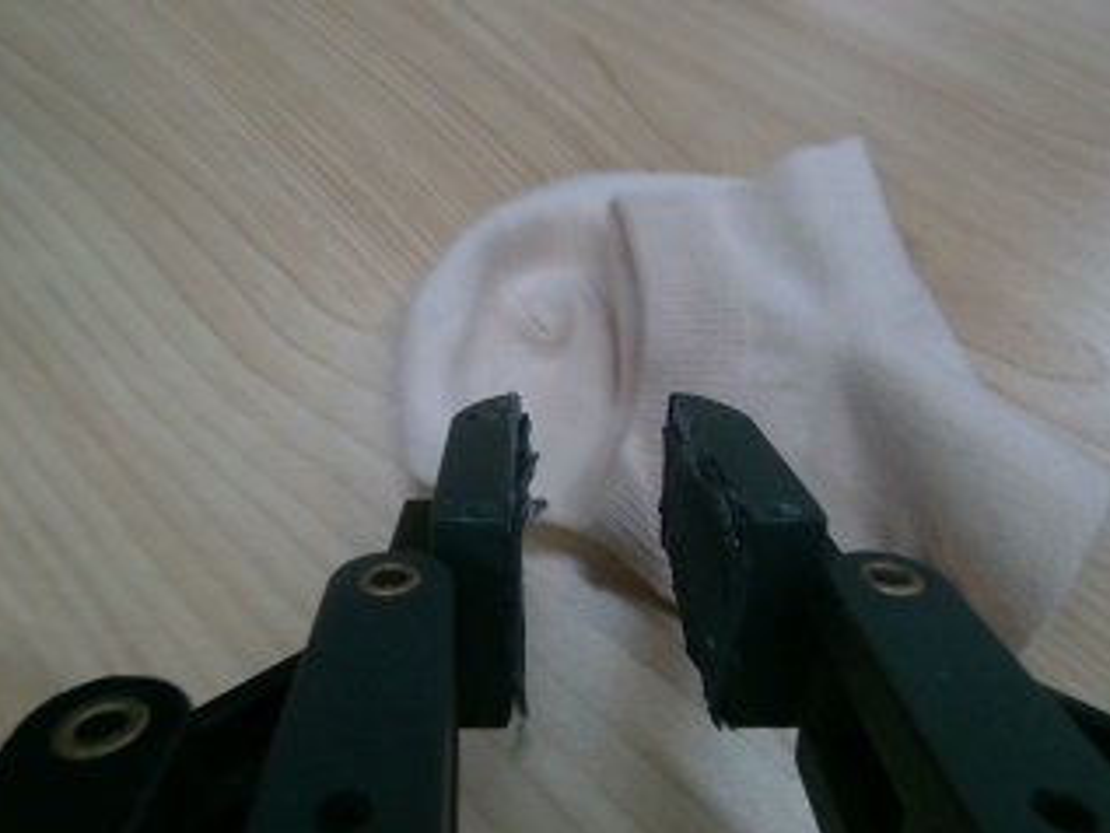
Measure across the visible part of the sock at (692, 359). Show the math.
Physical span ≈ 9.6 cm
Edges: (408, 321), (1002, 401)
Span in the image = √((1002 - 408)² + (401 - 321)²) = 599 px
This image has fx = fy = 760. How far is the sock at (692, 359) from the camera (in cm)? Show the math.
Depth = focal length · physical span / span in the image = 760 · 9.6 / 599 = 12.2 cm
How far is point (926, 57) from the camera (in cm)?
18.8
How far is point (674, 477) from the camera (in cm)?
8.9
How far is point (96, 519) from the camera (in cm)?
13.4
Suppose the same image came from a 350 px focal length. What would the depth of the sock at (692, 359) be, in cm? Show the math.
Depth = focal length · physical span / span in the image = 350 · 9.6 / 599 = 5.6 cm
